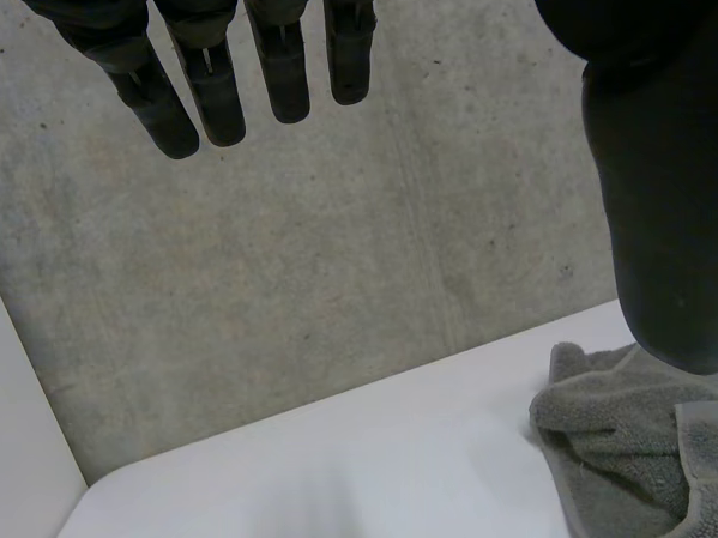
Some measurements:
The camera is separated from the point at <150, 314> by 0.650 metres.
Along the camera's viewing axis, the point at <483, 349> is 0.720 metres out.
The distance from the point at <40, 463> to the point at <381, 472> is 0.426 metres.
Of the pair the point at <667, 399> and the point at <92, 132>, the one farther out is the point at <92, 132>.
The point at <145, 266> sits 0.639 metres from the camera.
The distance from the camera to the point at <40, 463> is 0.576 metres.
The point at <381, 472> sits 0.494 metres from the camera.
